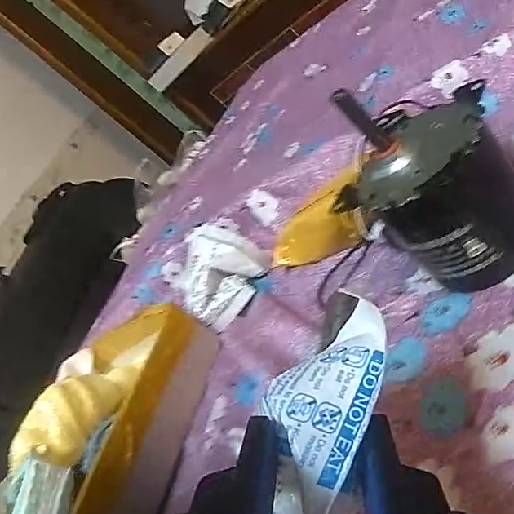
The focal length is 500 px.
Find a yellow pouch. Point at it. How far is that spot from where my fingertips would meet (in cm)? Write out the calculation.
Where the fingertips would meet: pixel (322, 436), depth: about 12.9 cm
Yellow pouch: pixel (313, 233), depth: about 27.2 cm
Forward = object depth - fingertip depth = 27.2 - 12.9 = 14.3 cm
Right of the fingertips: about -0.4 cm
Down from the fingertips: about -7.2 cm
Total distance = sqrt(forward^2 + right^2 + down^2) = sqrt(14.3^2 + (-0.4)^2 + (-7.2)^2) = 16.0 cm
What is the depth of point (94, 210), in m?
1.469
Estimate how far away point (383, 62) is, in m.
0.424
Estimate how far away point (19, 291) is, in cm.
127.6
